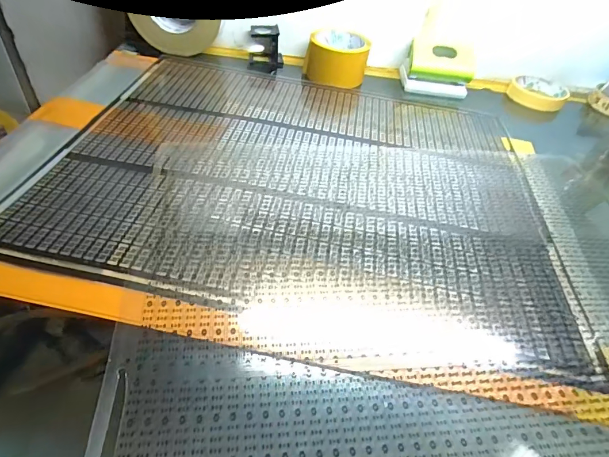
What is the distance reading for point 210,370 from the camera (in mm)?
251

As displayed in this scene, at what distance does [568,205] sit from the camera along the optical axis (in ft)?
1.45

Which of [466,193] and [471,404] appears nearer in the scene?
[471,404]

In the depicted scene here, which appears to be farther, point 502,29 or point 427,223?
point 502,29

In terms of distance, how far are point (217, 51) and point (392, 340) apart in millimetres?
559

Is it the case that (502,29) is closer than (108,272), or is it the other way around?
(108,272)

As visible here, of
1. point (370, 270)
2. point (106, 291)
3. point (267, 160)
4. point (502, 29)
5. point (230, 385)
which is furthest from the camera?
point (502, 29)

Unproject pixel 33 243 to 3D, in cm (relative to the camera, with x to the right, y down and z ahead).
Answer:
(-22.3, 1.2, 30.0)

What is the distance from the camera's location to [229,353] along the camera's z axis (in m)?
0.26

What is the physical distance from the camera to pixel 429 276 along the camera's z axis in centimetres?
33.1

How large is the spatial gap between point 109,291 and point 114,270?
2.0 cm

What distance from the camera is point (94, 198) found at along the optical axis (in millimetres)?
347

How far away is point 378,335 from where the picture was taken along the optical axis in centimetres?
28.4

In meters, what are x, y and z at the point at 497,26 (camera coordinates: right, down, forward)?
(0.454, -0.479, 0.922)

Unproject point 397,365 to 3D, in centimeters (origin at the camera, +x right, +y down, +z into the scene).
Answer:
(6.5, 9.7, 27.2)

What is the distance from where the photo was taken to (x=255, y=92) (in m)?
0.65

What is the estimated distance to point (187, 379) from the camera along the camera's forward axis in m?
0.25

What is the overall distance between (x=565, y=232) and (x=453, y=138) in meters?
0.18

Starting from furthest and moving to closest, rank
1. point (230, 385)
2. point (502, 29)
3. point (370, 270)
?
point (502, 29) → point (370, 270) → point (230, 385)

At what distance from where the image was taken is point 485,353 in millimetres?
285

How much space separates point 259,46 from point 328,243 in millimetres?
455

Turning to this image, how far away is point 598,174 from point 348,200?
2.156 feet
